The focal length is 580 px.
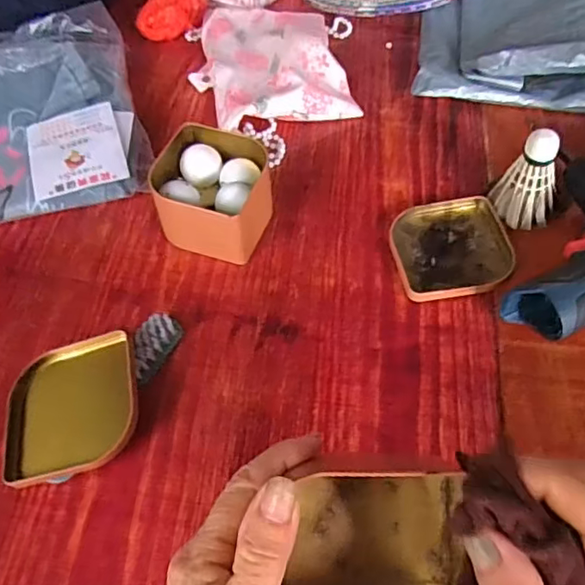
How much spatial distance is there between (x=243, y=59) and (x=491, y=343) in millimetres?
409

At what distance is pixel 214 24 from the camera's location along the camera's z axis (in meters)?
0.705

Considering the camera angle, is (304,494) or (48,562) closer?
(304,494)

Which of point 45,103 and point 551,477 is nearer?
point 551,477

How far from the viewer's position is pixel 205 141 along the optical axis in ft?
1.804

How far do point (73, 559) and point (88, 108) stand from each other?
434mm

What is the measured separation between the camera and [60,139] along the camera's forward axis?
0.583m

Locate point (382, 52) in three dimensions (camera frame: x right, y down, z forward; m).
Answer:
(0.109, -0.288, 0.702)

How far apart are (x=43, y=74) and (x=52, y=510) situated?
1.517ft

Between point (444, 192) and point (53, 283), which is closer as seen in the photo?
point (53, 283)

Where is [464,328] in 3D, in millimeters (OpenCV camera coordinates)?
(141, 30, 474)

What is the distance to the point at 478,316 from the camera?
0.479 metres

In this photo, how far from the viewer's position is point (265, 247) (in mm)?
530

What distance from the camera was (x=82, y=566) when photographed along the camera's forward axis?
380mm

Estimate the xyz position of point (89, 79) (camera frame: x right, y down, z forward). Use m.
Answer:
(-0.218, -0.228, 0.624)

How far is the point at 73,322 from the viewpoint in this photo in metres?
0.490

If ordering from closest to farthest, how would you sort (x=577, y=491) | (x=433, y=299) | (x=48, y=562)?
(x=577, y=491)
(x=48, y=562)
(x=433, y=299)

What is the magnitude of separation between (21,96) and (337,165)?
34.5 centimetres

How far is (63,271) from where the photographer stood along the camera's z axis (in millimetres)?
518

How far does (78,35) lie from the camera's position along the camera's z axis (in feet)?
2.191

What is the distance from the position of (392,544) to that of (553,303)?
23.7cm

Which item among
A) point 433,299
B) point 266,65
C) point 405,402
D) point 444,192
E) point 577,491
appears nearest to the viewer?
point 577,491

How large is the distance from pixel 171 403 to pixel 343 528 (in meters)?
0.197
